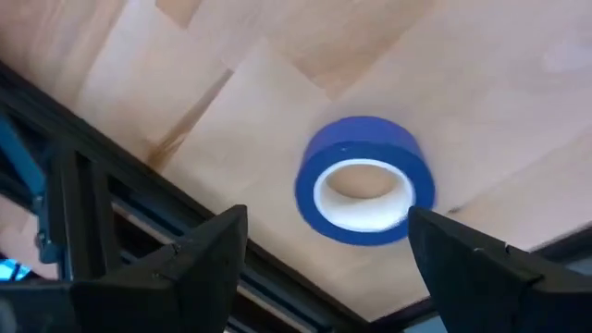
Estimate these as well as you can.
Input: Approach-axis distance from fingertips to the blue tape @ column 364, row 180, please. I need it in cm.
Output: 5.9 centimetres
Input: Is the gripper lined up with the blue tape @ column 364, row 180 to within 1 centimetre? (yes/no)
Output: no
